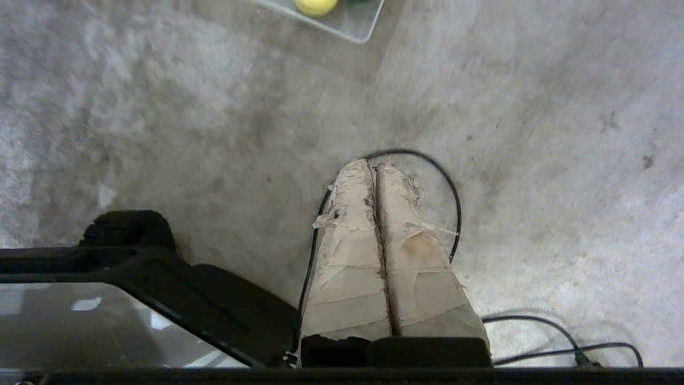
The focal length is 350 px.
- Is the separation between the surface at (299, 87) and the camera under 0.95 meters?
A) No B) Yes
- B
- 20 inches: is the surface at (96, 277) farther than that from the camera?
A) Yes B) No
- B
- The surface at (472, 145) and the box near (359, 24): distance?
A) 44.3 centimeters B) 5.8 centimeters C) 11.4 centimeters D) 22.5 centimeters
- D
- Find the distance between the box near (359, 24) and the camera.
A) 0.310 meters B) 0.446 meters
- B
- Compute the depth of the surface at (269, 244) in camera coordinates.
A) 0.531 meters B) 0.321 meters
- A
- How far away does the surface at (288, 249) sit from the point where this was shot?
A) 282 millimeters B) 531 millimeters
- B
